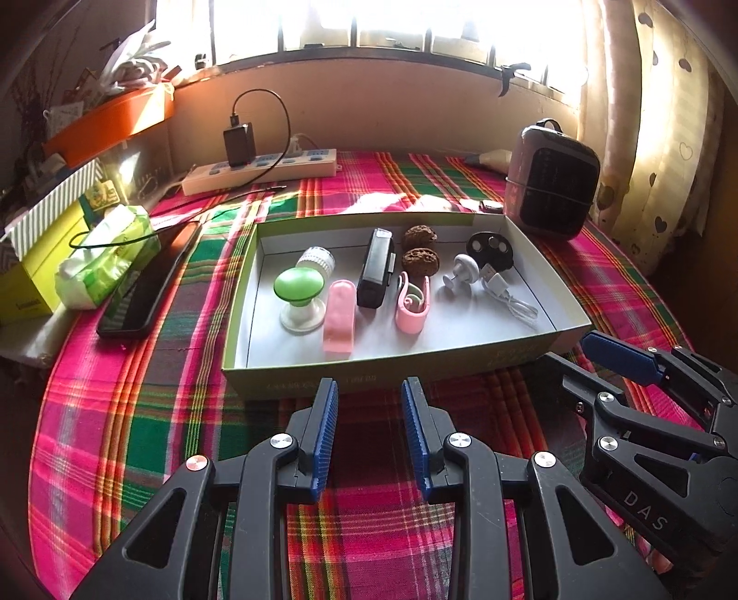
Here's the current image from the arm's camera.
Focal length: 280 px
How far is it from the spot at pixel (512,101) over to the spot at pixel (223,257), in m? -> 0.613 m
How far is it from the spot at pixel (559,106) over to the spot at pixel (278,444), in m? -> 0.761 m
How far is it from the spot at pixel (247,310) over to the spot at pixel (130,297), in m? -> 0.143 m
What is the distance between the camera and the spot at pixel (559,106), in m? -> 0.404 m
